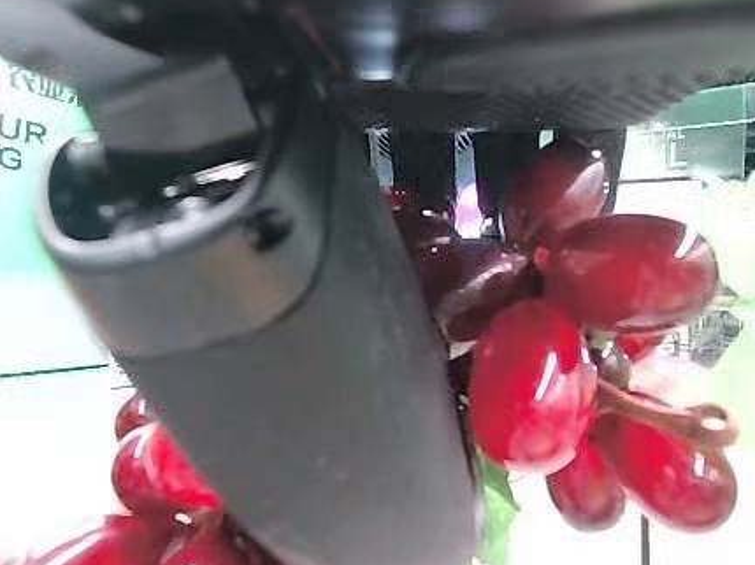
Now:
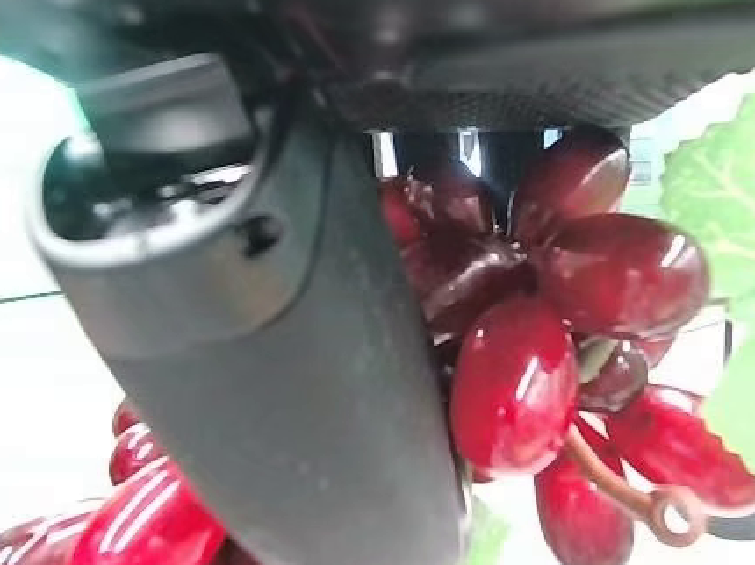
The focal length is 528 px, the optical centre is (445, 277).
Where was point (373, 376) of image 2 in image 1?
moved
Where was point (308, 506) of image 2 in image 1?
moved
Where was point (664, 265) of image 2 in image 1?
moved
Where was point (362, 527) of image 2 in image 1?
moved
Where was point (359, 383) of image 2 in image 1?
moved
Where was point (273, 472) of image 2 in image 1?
moved
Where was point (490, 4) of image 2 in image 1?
on the gripper
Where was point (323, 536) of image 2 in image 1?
moved
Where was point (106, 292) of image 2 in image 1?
on the gripper
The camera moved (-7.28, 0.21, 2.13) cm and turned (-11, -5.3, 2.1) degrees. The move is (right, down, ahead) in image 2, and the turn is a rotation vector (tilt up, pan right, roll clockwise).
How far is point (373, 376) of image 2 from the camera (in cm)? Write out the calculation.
Same point in image 1: it moved, so can't triangulate
Depth by eye ≈ 6.3 cm
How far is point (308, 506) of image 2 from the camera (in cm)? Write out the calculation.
Same point in image 1: it moved, so can't triangulate
Depth by eye ≈ 6.7 cm
